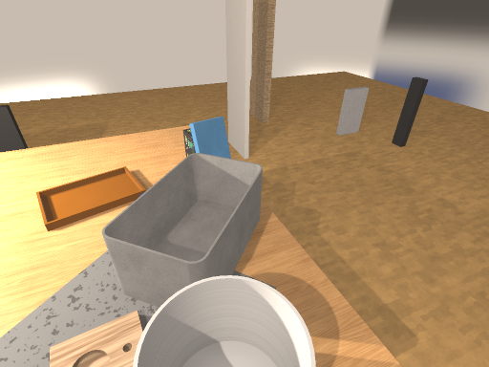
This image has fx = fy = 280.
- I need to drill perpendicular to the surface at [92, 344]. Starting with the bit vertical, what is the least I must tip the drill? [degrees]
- Approximately 1 deg
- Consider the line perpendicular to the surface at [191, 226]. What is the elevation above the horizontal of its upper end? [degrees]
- Approximately 90 deg
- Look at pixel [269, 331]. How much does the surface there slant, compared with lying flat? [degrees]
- Approximately 88 deg
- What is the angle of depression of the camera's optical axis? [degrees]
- Approximately 33 deg
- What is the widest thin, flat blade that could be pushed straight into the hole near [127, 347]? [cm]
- Approximately 1.3 centimeters
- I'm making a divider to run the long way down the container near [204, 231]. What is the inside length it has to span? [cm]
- Approximately 30.0 centimeters
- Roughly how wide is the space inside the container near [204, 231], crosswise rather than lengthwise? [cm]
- Approximately 17.5 centimeters
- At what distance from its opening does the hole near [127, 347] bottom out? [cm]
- Approximately 1.1 centimeters
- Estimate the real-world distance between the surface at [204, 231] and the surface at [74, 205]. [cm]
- Approximately 36.0 centimeters
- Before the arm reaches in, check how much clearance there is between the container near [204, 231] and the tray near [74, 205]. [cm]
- Approximately 13.4 centimeters
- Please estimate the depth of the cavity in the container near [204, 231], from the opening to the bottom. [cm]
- Approximately 13.6 centimeters
